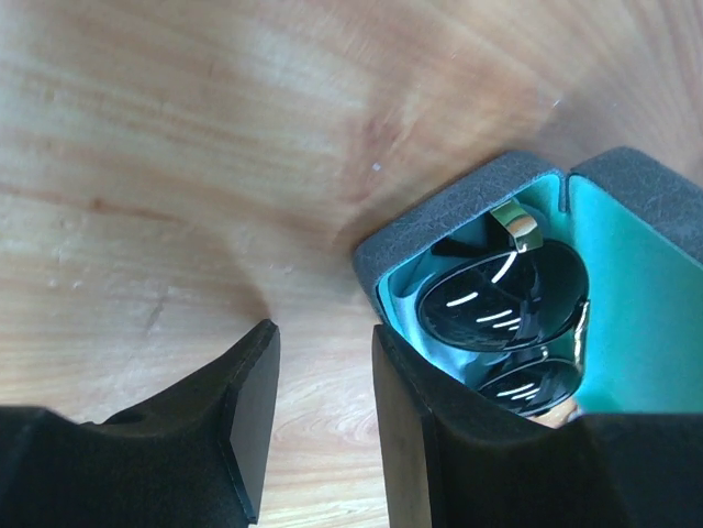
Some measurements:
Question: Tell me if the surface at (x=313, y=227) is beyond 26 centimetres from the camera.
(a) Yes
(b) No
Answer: b

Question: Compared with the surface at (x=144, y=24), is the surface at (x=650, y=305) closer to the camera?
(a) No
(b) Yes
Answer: a

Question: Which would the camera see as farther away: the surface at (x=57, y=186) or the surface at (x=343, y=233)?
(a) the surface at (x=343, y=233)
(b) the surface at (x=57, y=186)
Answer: a

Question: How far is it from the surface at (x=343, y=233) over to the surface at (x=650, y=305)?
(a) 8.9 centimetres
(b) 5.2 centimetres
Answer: a

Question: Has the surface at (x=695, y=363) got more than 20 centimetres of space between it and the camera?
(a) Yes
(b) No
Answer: b

